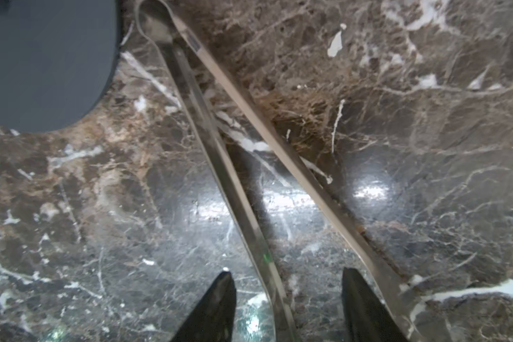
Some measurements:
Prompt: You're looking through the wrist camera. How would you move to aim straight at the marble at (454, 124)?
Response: right: 84mm / up: 44mm

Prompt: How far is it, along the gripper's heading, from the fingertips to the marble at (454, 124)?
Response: 50mm

